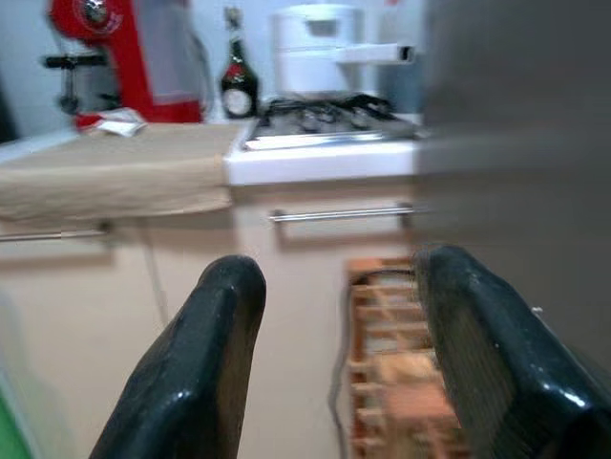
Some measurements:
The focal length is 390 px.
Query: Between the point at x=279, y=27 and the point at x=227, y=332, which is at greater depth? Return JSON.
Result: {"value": "point at x=279, y=27"}
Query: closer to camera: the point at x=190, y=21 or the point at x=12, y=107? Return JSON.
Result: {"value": "point at x=190, y=21"}
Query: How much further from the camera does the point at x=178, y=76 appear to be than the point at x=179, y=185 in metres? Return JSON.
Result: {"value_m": 0.313}
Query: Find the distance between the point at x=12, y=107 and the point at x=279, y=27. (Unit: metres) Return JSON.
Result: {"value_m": 0.720}
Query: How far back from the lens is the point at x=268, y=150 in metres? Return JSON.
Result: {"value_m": 0.551}
